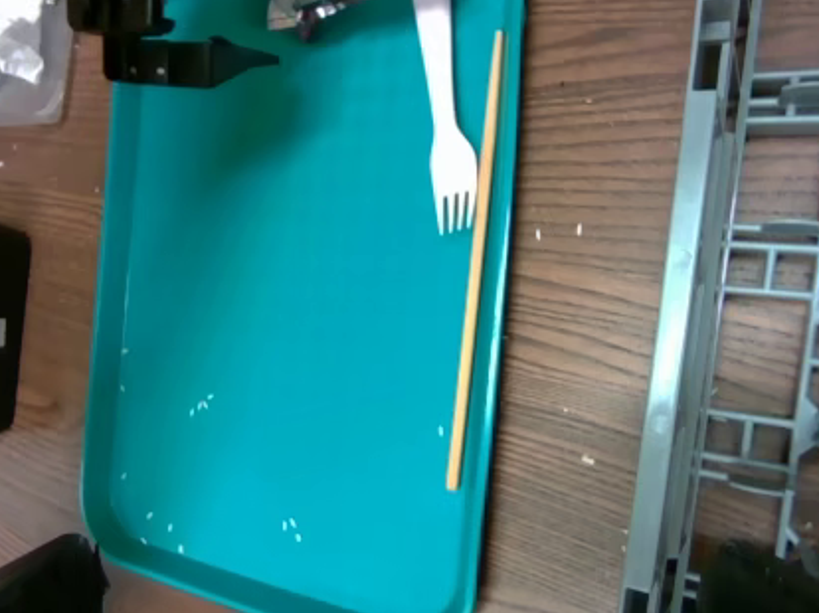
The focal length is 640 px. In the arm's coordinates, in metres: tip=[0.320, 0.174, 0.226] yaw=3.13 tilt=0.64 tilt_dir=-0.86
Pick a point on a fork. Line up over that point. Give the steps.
Fork: pixel (459, 173)
Going straight down, the gripper lands at: (620, 429)
Error right in the picture ≈ -0.079 m
Error up in the picture ≈ 0.130 m
Picture right, in the arm's axes = (cos(yaw), sin(yaw)) = (cos(3.13), sin(3.13)) = (-1.000, 0.012)
Picture up, in the arm's axes = (-sin(yaw), cos(yaw)) = (-0.012, -1.000)
Move = error right × picture right + error up × picture up = -0.079 × (-1.000, 0.012) + 0.130 × (-0.012, -1.000) = (0.077, -0.131) m
Goal = tip + move = (0.320, 0.174) + (0.077, -0.131) = (0.397, 0.043) m
Length of the move = √(0.077² + (-0.131)²) = 0.152 m
Lined up before the move (within 0.02 m)? 0.152 ≥ 0.02, so no
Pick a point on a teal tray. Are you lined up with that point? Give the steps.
Teal tray: pixel (283, 277)
Going straight down, the gripper lands at: (620, 429)
Error right in the picture ≈ -0.198 m
Error up in the picture ≈ 0.083 m
Picture right, in the arm's axes = (cos(yaw), sin(yaw)) = (cos(3.13), sin(3.13)) = (-1.000, 0.012)
Picture up, in the arm's axes = (-sin(yaw), cos(yaw)) = (-0.012, -1.000)
Move = error right × picture right + error up × picture up = -0.198 × (-1.000, 0.012) + 0.083 × (-0.012, -1.000) = (0.197, -0.085) m
Goal = tip + move = (0.320, 0.174) + (0.197, -0.085) = (0.517, 0.089) m
Length of the move = √(0.197² + (-0.085)²) = 0.215 m
Lined up (within 0.02 m)? 0.215 ≥ 0.02, so no
